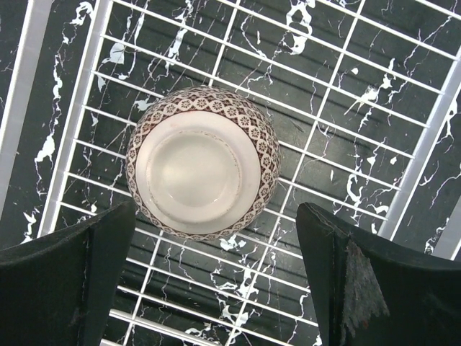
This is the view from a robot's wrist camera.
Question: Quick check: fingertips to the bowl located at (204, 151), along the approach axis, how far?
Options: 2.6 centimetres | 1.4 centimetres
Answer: 2.6 centimetres

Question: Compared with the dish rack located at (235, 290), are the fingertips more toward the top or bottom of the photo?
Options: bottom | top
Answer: top

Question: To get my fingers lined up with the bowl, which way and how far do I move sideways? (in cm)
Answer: Left by 0.6 centimetres.

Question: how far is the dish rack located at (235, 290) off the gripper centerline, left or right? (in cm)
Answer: Right by 1.3 centimetres.

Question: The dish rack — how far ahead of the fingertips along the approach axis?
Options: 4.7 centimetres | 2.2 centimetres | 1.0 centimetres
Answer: 1.0 centimetres

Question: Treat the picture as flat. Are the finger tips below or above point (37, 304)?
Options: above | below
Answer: above

